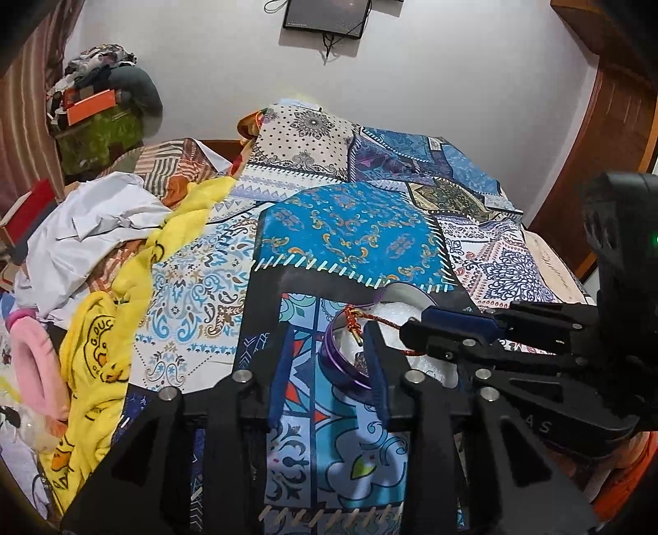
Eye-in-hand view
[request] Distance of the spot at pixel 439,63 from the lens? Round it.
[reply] From the viewpoint of this photo, the spot at pixel 439,63 is 39in away.
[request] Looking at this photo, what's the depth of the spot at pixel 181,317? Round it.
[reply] The z-distance from the camera to the spot at pixel 181,317 is 8in.
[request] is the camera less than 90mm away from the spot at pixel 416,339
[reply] no
